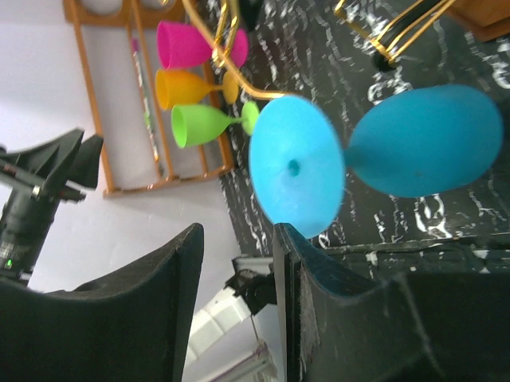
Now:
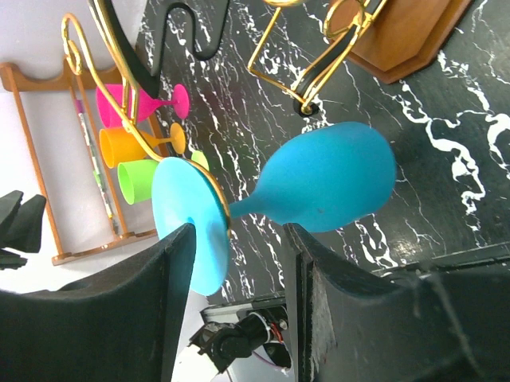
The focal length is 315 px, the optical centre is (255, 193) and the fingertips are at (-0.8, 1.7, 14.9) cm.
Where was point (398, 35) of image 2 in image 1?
out of view
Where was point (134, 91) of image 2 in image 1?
[234, 19]
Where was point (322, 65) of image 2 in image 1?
[415, 14]
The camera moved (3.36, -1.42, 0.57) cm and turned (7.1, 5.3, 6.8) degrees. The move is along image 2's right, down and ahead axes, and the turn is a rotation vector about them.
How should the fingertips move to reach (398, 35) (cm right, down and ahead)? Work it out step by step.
Same point in image 1: out of view, so can't triangulate
Depth ≈ 29.8 cm
Right of the camera ≈ 13.8 cm
Down from the camera ≈ -15.2 cm
Offset = (right, down, depth) − fingertips = (13.8, -15.2, 29.8) − (-0.8, 1.7, 14.9) = (14.6, -16.9, 14.9) cm
Between the fingers? no
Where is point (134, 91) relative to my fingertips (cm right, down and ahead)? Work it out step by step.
Same point in image 1: (234, 19)
Lens distortion: small
Corrected for the turn = (234, 19) rotated by (-7.1, -5.3, -6.8) degrees = (189, 70)
Parallax in x = 189 − 134 = 55 px
Pixels from centre = 189 − 255 = -66 px
Depth = (focal length × move right − pixels from centre × move ahead) ÷ parallax = (315 × 3.36 − (-66) × 0.57) ÷ 55 = (1058.4 − (-37.62)) ÷ 55 = 1096.02 ÷ 55 = 19.9 cm
Right of the camera ≈ -7.8 cm
Down from the camera ≈ -6.6 cm
Offset = (right, down, depth) − fingertips = (-7.8, -6.6, 19.9) − (-0.8, 1.7, 14.9) = (-7.0, -8.3, 5.0) cm
Between the fingers? no
